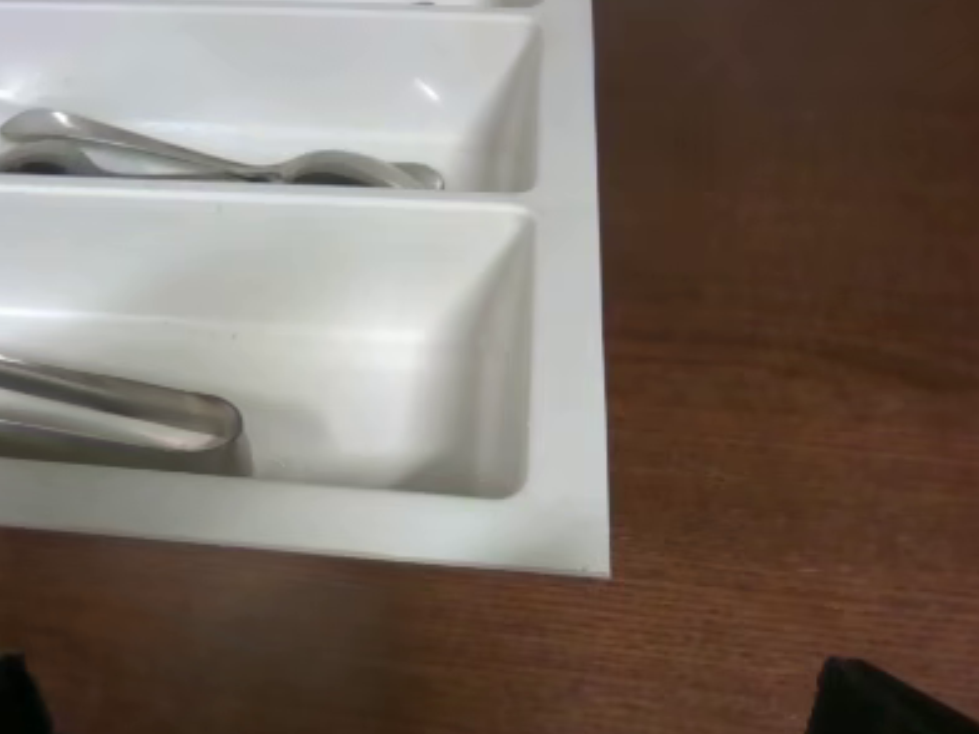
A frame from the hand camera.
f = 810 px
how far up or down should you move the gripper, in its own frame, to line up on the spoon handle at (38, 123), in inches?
1.5 inches up
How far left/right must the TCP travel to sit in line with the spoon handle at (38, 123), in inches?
6.0 inches to the left
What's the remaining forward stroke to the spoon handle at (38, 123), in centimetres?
approx. 26.5 centimetres
